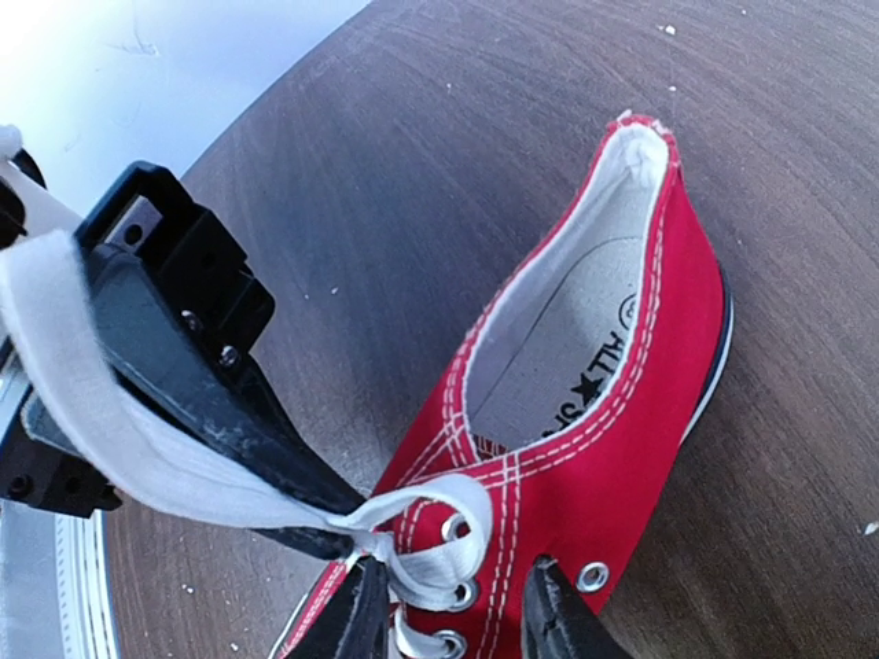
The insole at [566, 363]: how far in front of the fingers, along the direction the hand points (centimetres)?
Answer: 5.6 centimetres
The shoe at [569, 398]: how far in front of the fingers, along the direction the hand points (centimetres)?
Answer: 5.3 centimetres
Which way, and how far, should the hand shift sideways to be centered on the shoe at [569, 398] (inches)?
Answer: right by 1.4 inches
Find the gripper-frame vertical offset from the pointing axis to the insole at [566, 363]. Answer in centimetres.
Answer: up by 2.3 centimetres
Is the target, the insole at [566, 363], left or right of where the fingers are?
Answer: right
